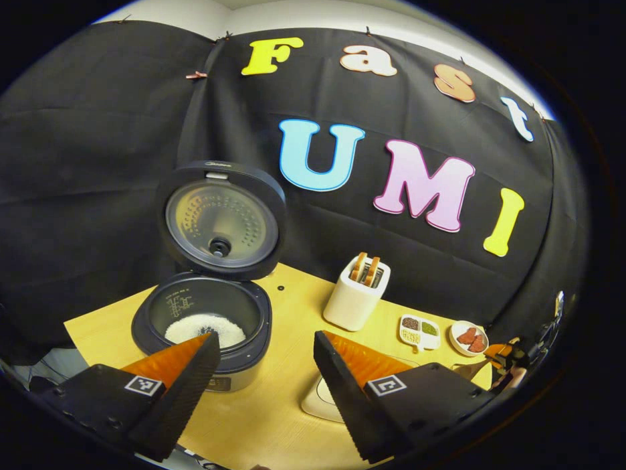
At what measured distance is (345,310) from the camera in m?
0.534

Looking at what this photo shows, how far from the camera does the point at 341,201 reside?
77.3 cm

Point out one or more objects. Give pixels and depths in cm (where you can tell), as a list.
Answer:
- white toaster (356, 297): 51.5 cm
- black rice cooker (204, 321): 38.5 cm
- white square dish (316, 402)

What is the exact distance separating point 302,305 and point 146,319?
46.1cm

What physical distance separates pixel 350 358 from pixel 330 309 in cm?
48.7

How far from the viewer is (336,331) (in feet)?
1.765

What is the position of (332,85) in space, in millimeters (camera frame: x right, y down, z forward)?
(125, -700, 684)

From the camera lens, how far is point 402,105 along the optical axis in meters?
0.633

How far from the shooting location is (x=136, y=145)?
1.956ft

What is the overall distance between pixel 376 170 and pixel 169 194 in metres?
0.665

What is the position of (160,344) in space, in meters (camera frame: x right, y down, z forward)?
(-0.206, 0.181, 0.207)

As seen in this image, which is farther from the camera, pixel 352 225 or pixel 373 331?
pixel 352 225

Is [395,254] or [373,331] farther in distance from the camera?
[395,254]

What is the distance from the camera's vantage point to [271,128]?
0.787 meters

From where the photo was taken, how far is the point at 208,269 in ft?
1.268

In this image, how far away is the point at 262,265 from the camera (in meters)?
0.394

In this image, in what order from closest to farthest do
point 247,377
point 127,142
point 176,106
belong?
point 247,377 < point 127,142 < point 176,106

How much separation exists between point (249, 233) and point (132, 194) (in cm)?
74.3
